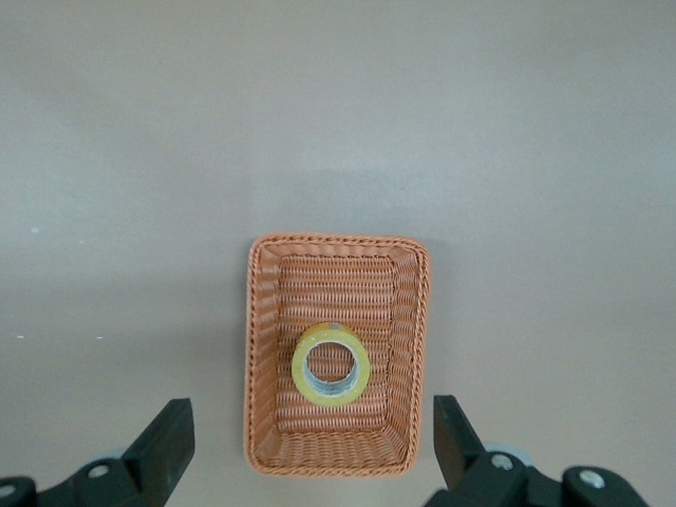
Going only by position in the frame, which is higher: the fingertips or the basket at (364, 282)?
The basket at (364, 282)
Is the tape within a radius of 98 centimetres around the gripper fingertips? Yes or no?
Yes
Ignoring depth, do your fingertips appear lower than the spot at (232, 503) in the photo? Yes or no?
No
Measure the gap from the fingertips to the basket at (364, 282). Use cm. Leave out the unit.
44.2
